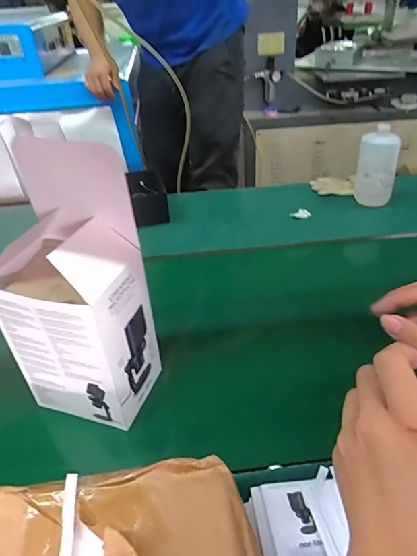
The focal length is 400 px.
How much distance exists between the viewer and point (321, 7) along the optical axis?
212.7cm

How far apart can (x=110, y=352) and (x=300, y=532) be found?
28.4 cm

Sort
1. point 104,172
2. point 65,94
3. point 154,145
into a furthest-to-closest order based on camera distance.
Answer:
point 154,145 > point 65,94 > point 104,172

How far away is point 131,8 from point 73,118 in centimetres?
37.9

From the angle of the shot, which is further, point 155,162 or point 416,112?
point 416,112

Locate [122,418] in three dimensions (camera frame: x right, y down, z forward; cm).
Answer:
(-11.6, 19.1, 55.1)

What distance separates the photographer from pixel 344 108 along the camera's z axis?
1960 millimetres

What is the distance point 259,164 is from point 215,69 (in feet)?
3.19

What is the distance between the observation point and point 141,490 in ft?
1.30

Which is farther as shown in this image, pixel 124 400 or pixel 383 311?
pixel 124 400

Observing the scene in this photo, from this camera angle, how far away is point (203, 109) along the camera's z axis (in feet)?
3.75

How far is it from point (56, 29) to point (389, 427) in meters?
1.86

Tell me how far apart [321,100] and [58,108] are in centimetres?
129.8

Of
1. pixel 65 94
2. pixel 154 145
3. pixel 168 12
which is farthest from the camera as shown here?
pixel 154 145

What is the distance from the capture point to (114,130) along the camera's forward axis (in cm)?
133.4

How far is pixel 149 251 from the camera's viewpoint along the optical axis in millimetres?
1039

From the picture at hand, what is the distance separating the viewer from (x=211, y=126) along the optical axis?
3.845 feet

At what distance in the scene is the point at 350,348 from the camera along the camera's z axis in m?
0.65

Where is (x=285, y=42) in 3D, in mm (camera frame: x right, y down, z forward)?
(371, -1129, 1841)

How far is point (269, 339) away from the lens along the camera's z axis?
2.361 ft

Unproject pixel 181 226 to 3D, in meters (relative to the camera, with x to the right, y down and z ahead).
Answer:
(-0.072, -0.139, 1.069)

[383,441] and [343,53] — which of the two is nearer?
[383,441]
